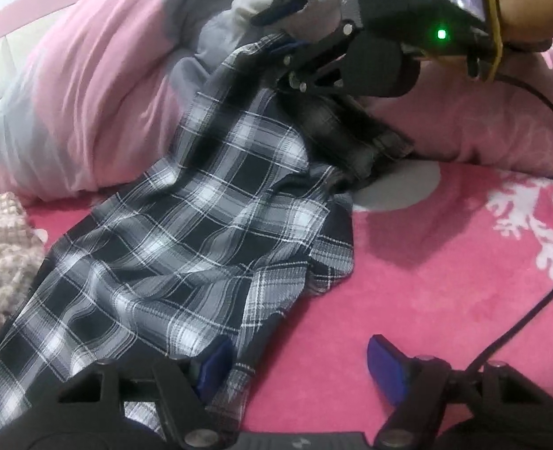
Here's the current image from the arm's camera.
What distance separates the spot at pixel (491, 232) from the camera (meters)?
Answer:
approx. 0.183 m
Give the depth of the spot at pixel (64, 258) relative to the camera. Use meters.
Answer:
approx. 0.245 m
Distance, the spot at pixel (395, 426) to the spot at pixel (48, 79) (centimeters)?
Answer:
approx. 34.8 cm
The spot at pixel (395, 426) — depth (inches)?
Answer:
approx. 2.3 in
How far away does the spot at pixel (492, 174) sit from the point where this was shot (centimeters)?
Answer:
approx. 21.3 cm
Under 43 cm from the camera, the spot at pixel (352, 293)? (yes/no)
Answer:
yes
